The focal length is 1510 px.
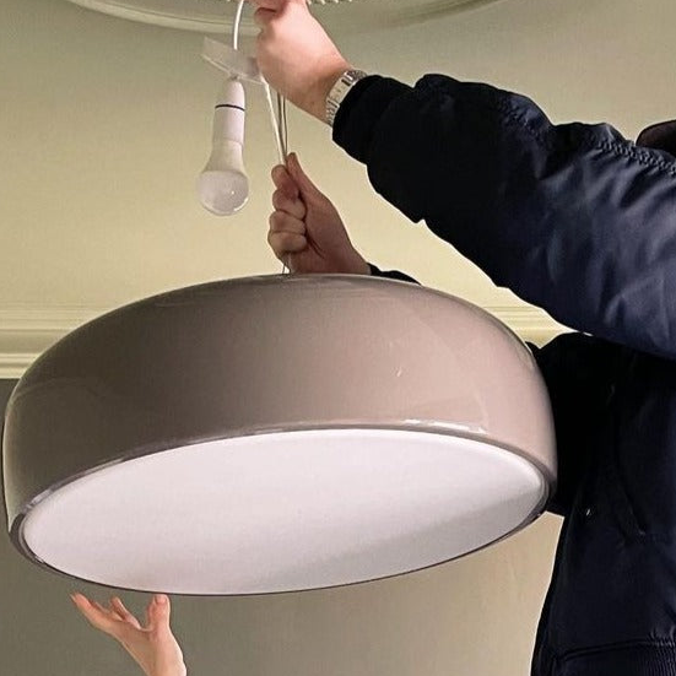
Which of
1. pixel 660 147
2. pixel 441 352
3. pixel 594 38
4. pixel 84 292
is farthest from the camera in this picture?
pixel 84 292

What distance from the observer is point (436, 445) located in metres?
0.87

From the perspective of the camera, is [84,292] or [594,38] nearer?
[594,38]

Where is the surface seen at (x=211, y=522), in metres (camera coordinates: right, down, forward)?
(-0.08, 0.12, 0.98)

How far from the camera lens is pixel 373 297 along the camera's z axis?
861 millimetres

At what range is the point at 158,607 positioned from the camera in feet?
5.29

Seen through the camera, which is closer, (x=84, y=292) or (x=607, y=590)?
(x=607, y=590)

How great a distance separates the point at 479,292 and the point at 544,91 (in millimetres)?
810

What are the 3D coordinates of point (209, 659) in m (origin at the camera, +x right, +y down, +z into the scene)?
(-0.22, 0.55, 2.63)

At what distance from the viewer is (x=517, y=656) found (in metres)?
2.58

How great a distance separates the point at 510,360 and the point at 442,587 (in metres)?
1.78

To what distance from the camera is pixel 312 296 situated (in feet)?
2.80

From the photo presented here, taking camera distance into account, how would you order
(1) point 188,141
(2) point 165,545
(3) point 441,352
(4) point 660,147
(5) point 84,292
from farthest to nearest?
(5) point 84,292, (1) point 188,141, (4) point 660,147, (2) point 165,545, (3) point 441,352

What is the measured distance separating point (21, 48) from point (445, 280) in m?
0.99

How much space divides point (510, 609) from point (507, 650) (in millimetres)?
71

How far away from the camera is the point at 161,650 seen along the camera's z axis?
161 centimetres

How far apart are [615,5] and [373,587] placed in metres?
1.40

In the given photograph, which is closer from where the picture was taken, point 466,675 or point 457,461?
point 457,461

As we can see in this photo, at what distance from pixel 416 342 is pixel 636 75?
0.90 metres

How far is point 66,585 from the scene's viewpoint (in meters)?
2.70

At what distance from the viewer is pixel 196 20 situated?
151cm

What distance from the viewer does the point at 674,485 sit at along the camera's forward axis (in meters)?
0.99

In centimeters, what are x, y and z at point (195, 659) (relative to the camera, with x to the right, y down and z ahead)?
(-24, 55, 263)
